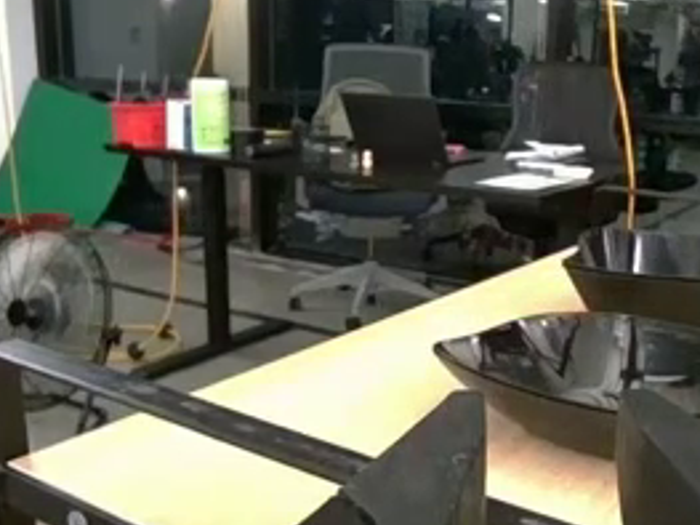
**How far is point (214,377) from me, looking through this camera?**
2.94m

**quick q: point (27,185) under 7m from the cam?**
Yes

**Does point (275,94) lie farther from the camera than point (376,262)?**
Yes

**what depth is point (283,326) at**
3.38m

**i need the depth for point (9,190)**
4.75m

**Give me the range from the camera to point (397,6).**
4.13m

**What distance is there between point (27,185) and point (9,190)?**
0.09m

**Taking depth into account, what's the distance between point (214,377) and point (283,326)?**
0.50m

